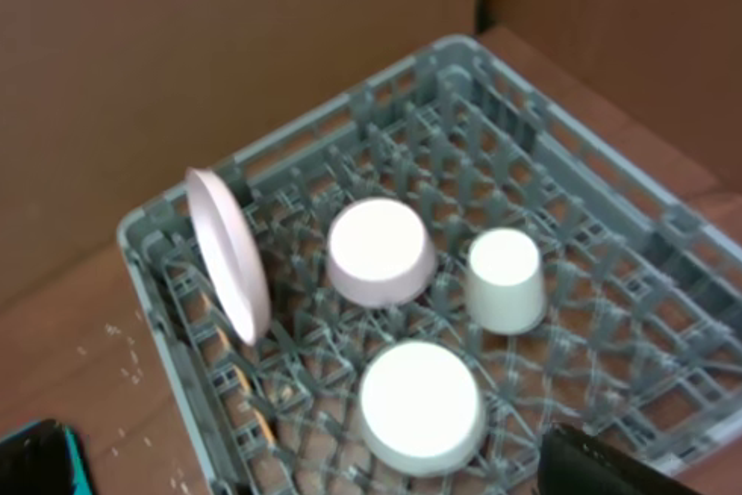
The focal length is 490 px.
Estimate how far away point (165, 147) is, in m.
0.638
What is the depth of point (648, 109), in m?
0.573
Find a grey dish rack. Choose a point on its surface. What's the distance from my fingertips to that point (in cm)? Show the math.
Where the fingertips would meet: pixel (302, 449), depth ≈ 9.5 cm
Grey dish rack: pixel (651, 362), depth ≈ 45.2 cm
Forward = object depth − fingertip depth = 45.2 − 9.5 = 35.7 cm
Right of the fingertips ≈ 32.4 cm
Down from the fingertips ≈ 5.2 cm
Straight-line distance = √(forward² + right² + down²) = √(35.7² + 32.4² + 5.2²) = 48.5 cm
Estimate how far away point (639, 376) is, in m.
0.447
